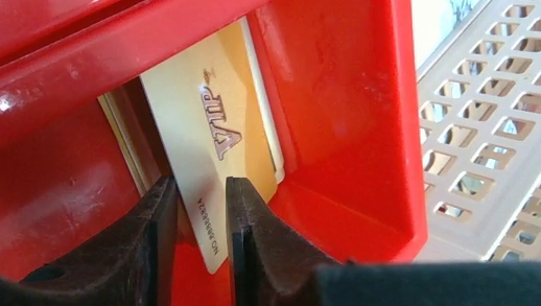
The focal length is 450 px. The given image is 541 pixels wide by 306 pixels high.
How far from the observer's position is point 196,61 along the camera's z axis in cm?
14.8

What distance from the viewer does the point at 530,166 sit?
21.0 cm

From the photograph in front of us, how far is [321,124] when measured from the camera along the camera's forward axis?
0.168 metres

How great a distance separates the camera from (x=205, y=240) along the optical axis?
17.0 cm

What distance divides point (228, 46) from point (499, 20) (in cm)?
21.7

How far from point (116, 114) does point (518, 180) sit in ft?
0.560

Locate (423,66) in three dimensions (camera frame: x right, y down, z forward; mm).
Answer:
(93, -53, 285)

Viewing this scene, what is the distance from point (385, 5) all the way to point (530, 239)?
213 mm

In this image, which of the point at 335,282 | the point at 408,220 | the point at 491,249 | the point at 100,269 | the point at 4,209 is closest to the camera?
the point at 335,282

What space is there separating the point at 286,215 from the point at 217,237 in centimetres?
3.1

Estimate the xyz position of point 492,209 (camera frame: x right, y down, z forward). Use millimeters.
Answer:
(92, 23, 200)

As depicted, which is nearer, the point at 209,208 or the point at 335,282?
the point at 335,282

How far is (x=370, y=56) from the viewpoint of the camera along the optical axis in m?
0.134

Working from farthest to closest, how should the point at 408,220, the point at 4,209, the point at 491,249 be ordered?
the point at 491,249 → the point at 408,220 → the point at 4,209

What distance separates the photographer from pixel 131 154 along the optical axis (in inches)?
6.35

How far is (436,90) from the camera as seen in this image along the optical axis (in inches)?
10.64

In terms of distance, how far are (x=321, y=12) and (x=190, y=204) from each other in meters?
0.078

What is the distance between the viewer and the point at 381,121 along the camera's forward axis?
14.5 cm

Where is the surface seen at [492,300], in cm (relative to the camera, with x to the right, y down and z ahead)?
(1.6, 1.1, 3.5)

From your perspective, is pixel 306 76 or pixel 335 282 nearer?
pixel 335 282

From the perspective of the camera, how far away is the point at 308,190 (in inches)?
7.68

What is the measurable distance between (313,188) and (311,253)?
0.108m
